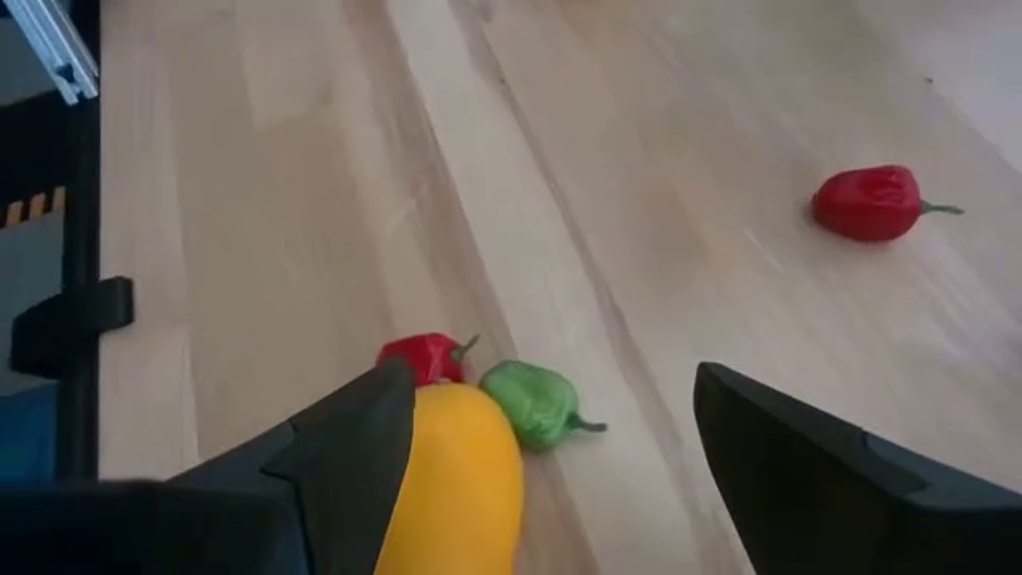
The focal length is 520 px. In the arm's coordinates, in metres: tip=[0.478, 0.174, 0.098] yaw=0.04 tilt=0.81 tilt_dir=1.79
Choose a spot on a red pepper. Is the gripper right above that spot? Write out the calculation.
Red pepper: pixel (871, 206)
Spot straight below the gripper: (590, 446)
Offset right in the image ≈ 0.117 m
Offset up in the image ≈ 0.088 m
Image right, in the arm's axes = (cos(yaw), sin(yaw)) = (cos(0.04), sin(0.04)) = (0.999, 0.040)
Image up, in the arm's axes = (-sin(yaw), cos(yaw)) = (-0.040, 0.999)
Move = offset right × image right + offset up × image up = 0.117 × (0.999, 0.040) + 0.088 × (-0.040, 0.999) = (0.113, 0.093) m
New position = tip + move = (0.478, 0.174) + (0.113, 0.093) = (0.591, 0.267) m
Distance to move = √(0.113² + 0.093²) = 0.146 m
Lined up (within 0.02 m)? 0.146 ≥ 0.02, so no
